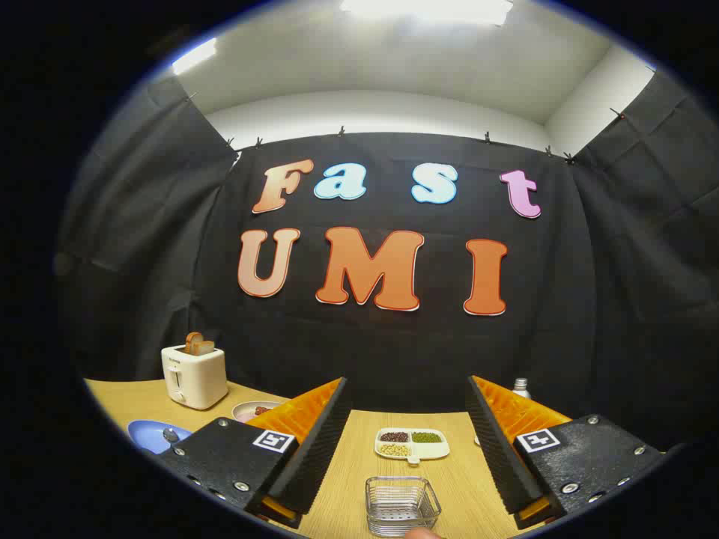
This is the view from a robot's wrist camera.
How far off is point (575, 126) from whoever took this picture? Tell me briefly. Around 78.4 centimetres.
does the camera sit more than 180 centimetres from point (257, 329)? No
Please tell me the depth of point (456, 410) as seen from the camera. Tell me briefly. 60.6 centimetres.
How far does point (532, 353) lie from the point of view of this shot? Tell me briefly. Close to 61.8 centimetres.
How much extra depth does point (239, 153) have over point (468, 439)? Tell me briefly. Around 82.5 centimetres, I think.
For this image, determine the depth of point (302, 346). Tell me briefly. Close to 77.7 centimetres.
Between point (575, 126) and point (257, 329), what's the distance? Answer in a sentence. They're about 207.2 centimetres apart.
